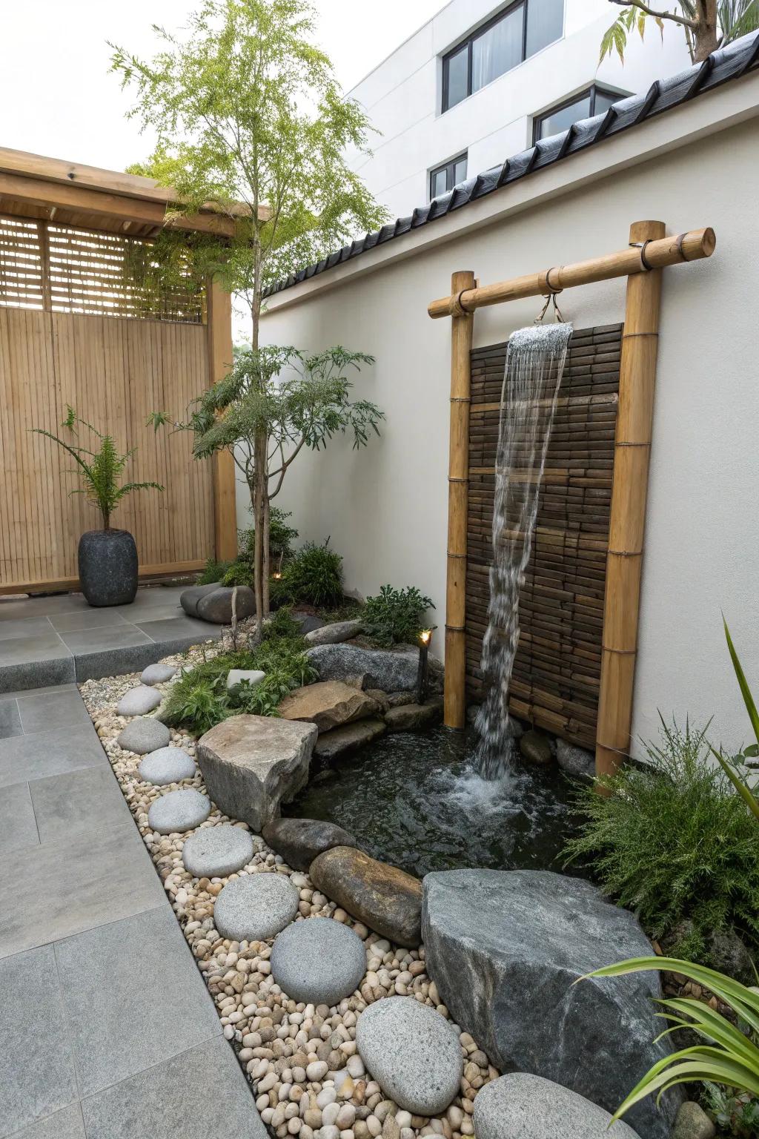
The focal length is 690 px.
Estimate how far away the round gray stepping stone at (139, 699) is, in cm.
410.5
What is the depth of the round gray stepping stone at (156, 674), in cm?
450.8
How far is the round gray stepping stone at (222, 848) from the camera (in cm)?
268.2
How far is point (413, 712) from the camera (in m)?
4.109
